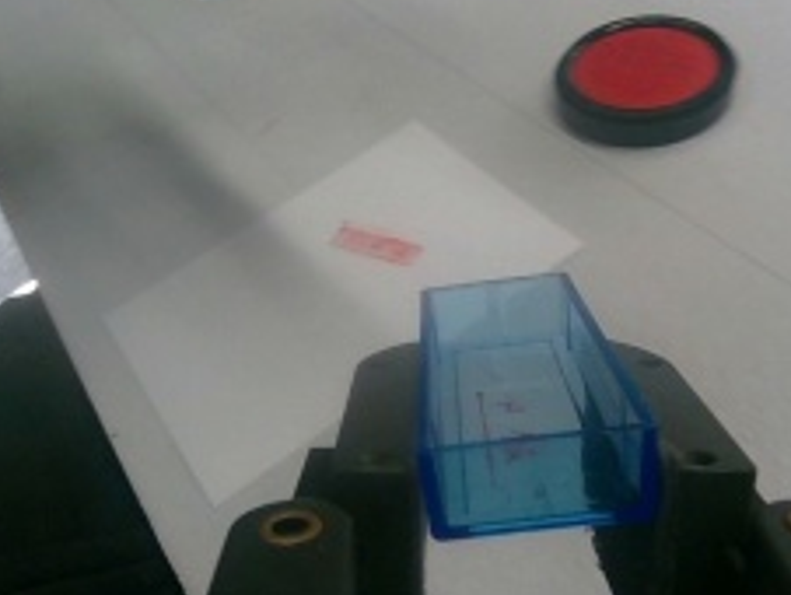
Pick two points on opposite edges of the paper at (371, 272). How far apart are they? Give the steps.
True span ≈ 14.8 cm
Endpoints: (161, 413), (502, 185)
Span in pixels = √((502 − 161)² + (413 − 185)²) = 410 px
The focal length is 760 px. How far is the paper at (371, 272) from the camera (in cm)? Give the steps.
Depth = focal length × true span ÷ span in pixels = 760 × 14.8 ÷ 410 = 27.4 cm
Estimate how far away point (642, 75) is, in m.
0.293
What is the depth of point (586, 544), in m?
0.201
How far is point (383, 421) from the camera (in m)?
0.087
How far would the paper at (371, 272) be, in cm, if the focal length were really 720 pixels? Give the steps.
Depth = focal length × true span ÷ span in pixels = 720 × 14.8 ÷ 410 = 26.0 cm
